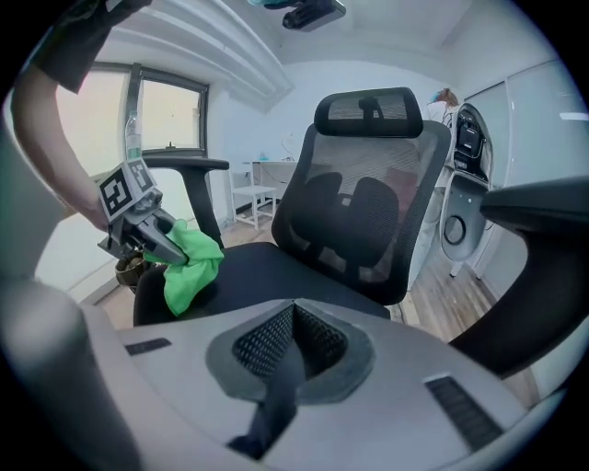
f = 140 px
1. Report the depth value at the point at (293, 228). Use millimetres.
Looks like 513 mm.
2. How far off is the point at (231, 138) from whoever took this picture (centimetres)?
161.6 cm or so.
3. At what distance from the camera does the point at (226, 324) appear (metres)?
I'd say 0.063 m.
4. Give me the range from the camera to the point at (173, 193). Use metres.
1.292 m or so.
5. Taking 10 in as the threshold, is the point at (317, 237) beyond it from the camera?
Yes.
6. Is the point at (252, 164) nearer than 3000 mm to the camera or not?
Yes.
